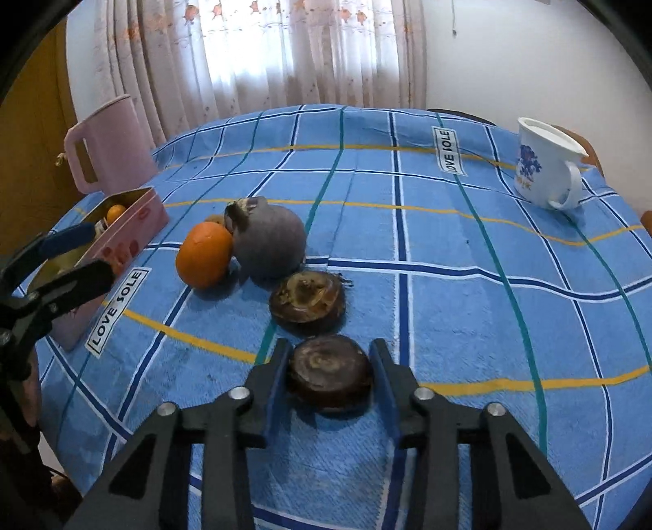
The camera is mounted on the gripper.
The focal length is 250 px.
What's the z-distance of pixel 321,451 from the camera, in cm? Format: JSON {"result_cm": 9.2}
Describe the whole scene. A table covered with a blue checked cloth holds an orange fruit, a greyish round object and two shiny dark brown ones near the middle. A pink box and a pink pitcher are on the left, and a white mug with a blue design is at the far right. A black gripper reaches in from the bottom, and a curtained window is in the background.
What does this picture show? A black gripper reaches over a table with a blue checked cloth, towards some dark brown, round fruit-like objects.
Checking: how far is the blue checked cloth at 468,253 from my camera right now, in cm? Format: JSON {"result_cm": 16.3}
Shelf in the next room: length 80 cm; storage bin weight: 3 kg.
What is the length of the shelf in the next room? 80 cm
